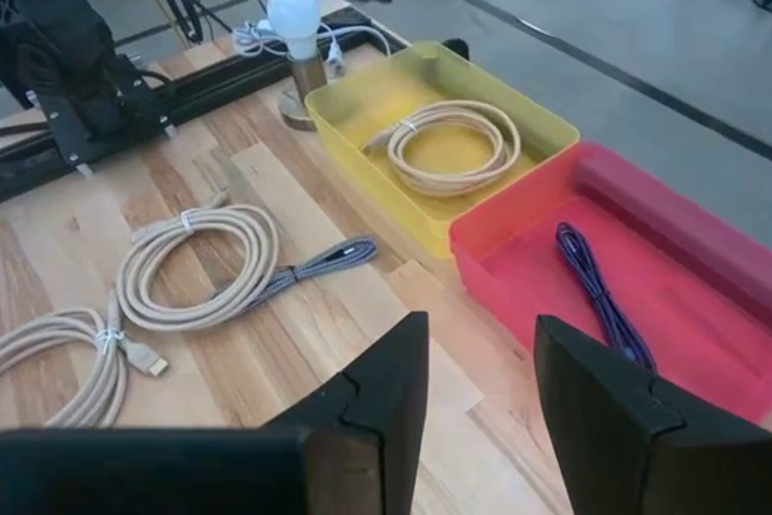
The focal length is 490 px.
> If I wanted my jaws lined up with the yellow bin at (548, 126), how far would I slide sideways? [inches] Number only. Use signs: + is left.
-4.0
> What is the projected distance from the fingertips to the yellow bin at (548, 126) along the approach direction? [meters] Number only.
0.419
